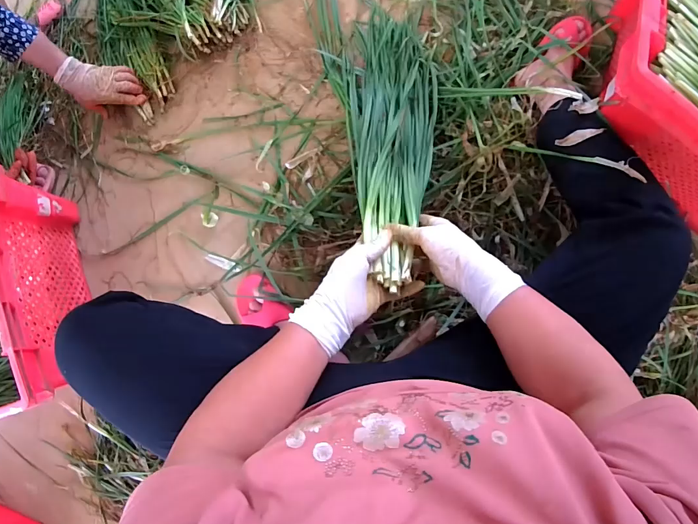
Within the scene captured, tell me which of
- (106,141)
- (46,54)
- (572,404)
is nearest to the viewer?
(572,404)

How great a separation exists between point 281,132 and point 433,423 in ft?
1.920

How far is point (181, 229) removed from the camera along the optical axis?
704 millimetres

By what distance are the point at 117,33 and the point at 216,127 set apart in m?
0.385

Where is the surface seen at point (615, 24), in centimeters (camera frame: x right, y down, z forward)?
(57.3, -48.4, 59.6)

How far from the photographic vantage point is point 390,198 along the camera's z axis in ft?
1.724

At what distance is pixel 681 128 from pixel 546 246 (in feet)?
1.003

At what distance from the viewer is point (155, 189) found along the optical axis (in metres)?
0.724

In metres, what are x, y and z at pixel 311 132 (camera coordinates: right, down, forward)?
(-0.069, -0.234, 0.696)

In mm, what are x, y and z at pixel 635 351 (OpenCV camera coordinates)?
(348, 118, 390)

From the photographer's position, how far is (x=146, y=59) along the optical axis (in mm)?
697

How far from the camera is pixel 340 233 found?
0.668 meters

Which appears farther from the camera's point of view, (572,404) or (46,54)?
(46,54)

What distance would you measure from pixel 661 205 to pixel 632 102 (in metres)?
0.161

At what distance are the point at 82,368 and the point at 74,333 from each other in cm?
4.3

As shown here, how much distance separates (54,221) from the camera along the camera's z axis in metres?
0.653

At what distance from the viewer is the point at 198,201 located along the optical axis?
708 millimetres

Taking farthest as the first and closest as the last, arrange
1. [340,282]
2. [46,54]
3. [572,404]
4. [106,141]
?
[106,141]
[46,54]
[340,282]
[572,404]

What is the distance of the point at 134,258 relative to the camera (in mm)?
721

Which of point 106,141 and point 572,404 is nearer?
point 572,404

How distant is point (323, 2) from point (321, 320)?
64.8 centimetres

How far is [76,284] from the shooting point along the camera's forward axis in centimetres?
68.2
